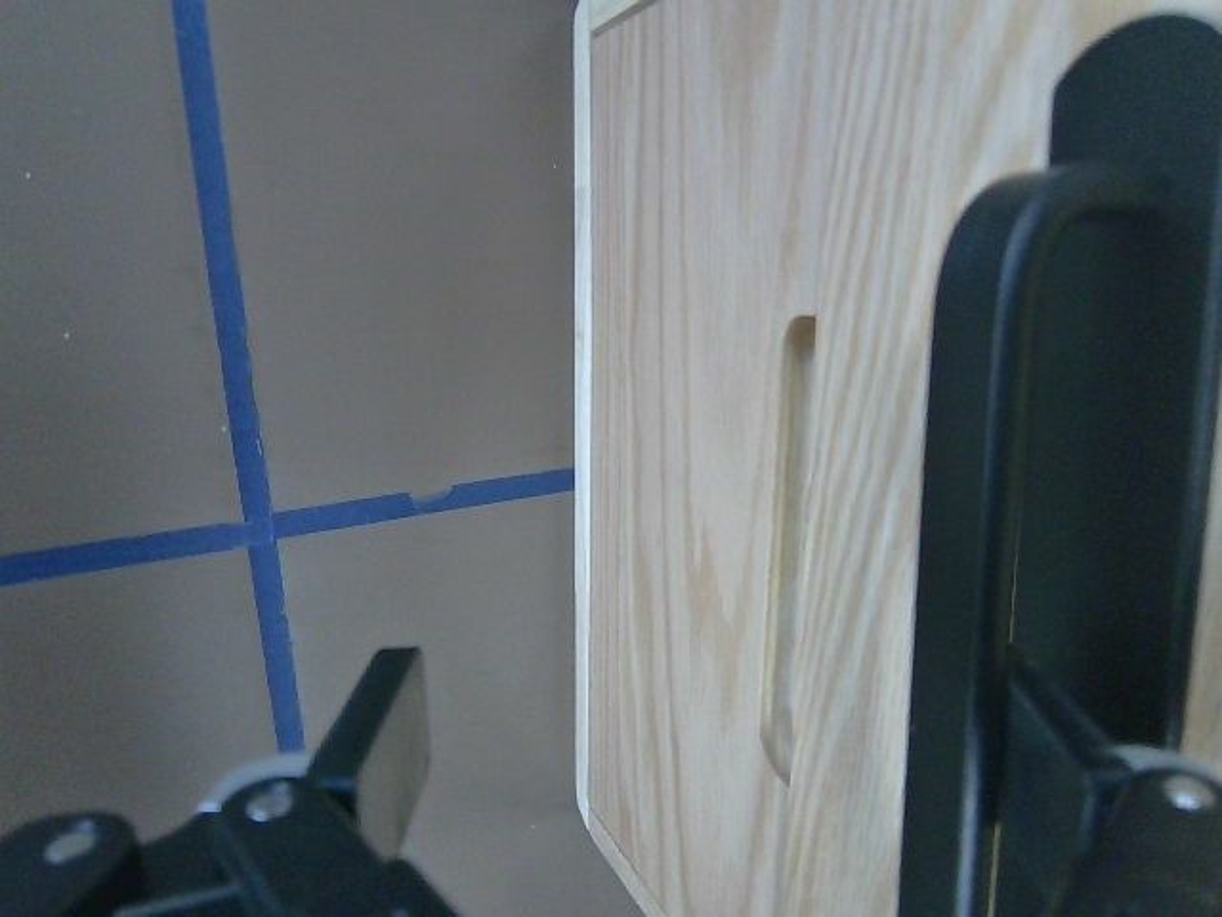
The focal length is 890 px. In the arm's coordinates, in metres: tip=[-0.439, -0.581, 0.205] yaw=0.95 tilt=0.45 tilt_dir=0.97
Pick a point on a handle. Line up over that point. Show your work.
Handle: pixel (972, 480)
Where the gripper would land: (436, 466)
Offset right in the image ≈ 0.025 m
Offset up in the image ≈ 0.040 m
Image right, in the arm's axes = (cos(yaw), sin(yaw)) = (cos(0.95), sin(0.95)) = (0.582, 0.813)
Image up, in the arm's axes = (-sin(yaw), cos(yaw)) = (-0.813, 0.582)
Move = offset right × image right + offset up × image up = 0.025 × (0.582, 0.813) + 0.040 × (-0.813, 0.582) = (-0.018, 0.044) m
New position = tip + move = (-0.439, -0.581) + (-0.018, 0.044) = (-0.457, -0.537) m
Length of the move = √((-0.018)² + 0.044²) = 0.048 m
Lined up before the move (within 0.02 m)? 0.048 ≥ 0.02, so no
